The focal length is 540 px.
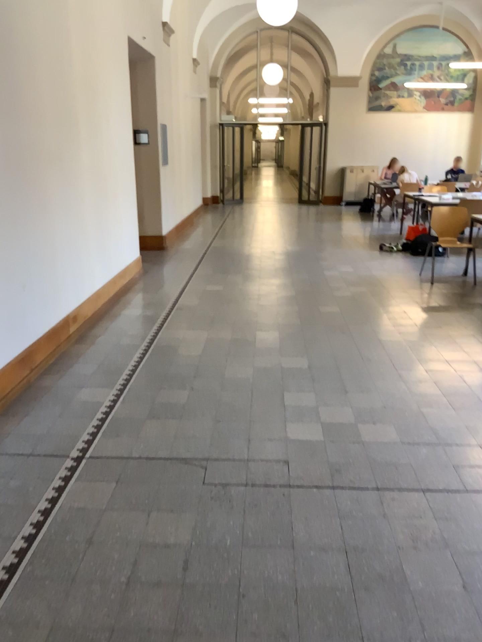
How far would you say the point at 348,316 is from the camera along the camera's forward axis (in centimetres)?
493

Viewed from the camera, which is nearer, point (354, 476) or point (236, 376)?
point (354, 476)

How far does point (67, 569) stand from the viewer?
78.0 inches

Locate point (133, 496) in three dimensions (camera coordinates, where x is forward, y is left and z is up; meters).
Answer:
(2.40, 0.48, -0.81)

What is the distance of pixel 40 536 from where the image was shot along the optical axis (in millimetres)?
2146

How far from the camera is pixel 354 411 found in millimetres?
3191

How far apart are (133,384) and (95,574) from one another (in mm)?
1680

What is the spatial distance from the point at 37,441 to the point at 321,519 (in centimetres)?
154

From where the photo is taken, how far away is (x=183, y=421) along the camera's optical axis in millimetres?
3078

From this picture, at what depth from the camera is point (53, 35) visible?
3900mm

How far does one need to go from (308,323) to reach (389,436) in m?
1.95

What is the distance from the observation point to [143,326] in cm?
463

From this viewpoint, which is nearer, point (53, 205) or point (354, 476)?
point (354, 476)

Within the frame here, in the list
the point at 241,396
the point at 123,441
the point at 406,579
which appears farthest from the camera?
the point at 241,396

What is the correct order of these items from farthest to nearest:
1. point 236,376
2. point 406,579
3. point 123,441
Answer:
point 236,376 → point 123,441 → point 406,579

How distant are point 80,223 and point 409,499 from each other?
11.1 ft

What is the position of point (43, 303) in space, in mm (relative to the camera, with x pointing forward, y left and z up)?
(3760, 1375, 73)

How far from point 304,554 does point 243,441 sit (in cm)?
87

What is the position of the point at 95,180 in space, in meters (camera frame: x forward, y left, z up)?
(4.97, 1.33, 1.23)

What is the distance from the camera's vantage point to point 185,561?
202cm

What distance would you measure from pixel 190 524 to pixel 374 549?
736mm

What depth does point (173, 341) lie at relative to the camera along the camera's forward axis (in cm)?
432
